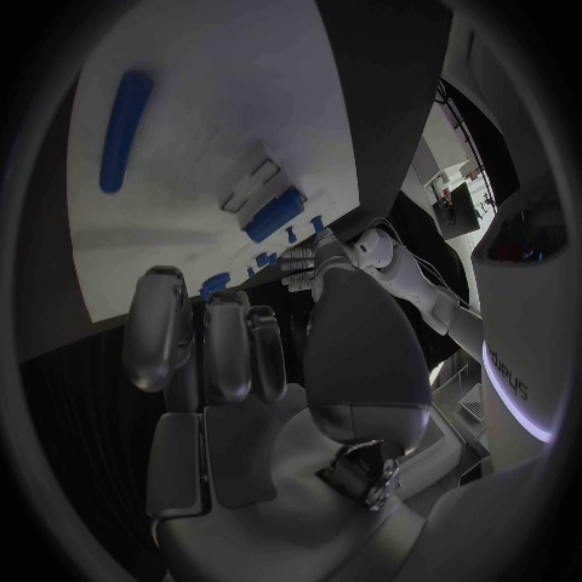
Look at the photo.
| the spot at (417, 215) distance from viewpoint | 102 centimeters |
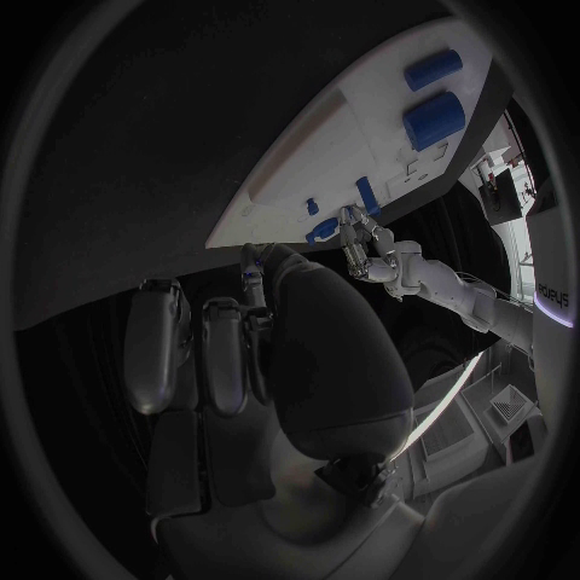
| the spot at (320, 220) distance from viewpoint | 31 centimeters |
